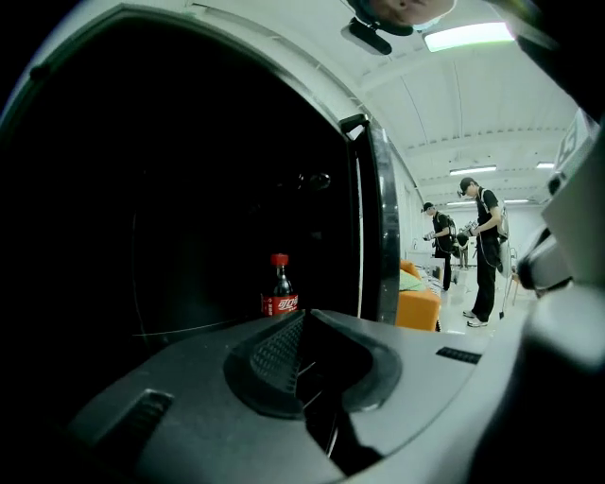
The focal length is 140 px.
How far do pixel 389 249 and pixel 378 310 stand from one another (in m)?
0.082

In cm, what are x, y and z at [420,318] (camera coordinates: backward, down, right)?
(-72.0, 51.6, 75.5)

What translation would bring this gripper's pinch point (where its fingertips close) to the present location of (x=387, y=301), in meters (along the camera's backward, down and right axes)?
(-0.056, 0.028, 0.100)

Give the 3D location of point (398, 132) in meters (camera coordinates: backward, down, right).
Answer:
(-1.928, -1.921, 1.662)

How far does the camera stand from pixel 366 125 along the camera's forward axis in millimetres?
185

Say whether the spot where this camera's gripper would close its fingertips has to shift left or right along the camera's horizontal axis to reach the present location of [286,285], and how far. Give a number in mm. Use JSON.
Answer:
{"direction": "left", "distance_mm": 37}

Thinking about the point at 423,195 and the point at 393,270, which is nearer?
the point at 393,270

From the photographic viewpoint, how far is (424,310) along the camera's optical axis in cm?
71.0

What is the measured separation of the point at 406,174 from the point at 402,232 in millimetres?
1681

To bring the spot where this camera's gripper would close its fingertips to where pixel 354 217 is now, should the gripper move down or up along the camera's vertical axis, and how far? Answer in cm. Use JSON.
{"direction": "up", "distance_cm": 8.5}

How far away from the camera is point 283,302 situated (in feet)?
0.677

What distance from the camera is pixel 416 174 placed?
10.290 feet

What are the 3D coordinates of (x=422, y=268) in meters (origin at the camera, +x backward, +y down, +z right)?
(-1.861, 0.458, 1.833)

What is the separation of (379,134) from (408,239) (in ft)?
11.870

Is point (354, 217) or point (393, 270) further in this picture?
point (354, 217)

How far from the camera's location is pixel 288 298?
0.210 meters

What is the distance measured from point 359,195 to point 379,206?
0.144ft

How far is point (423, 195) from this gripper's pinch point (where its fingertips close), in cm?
596.3

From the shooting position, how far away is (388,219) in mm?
173

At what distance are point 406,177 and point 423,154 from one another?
0.949 meters

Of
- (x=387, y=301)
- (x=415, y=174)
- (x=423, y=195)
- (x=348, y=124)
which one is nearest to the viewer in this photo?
(x=387, y=301)

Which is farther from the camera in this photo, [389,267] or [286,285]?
[286,285]

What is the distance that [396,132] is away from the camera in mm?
1943

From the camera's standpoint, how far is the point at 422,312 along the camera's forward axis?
0.720 metres

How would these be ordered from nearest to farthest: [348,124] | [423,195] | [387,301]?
[387,301], [348,124], [423,195]

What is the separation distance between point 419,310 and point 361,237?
38.33 inches

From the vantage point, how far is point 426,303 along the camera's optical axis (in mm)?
710
